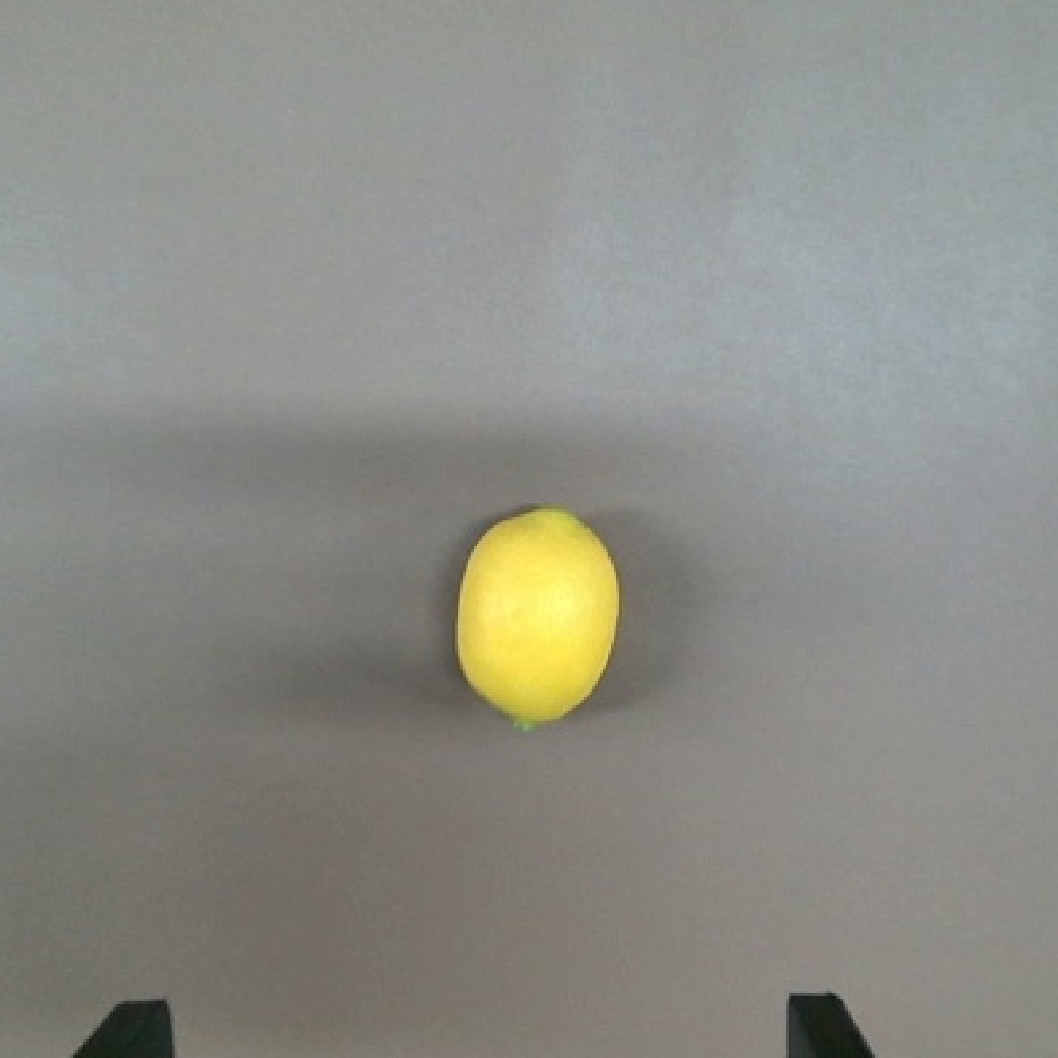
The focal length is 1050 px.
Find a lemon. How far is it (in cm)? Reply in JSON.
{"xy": [539, 615], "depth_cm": 37.6}
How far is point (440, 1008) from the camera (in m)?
0.481
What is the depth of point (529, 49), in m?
0.383
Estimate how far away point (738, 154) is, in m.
0.386
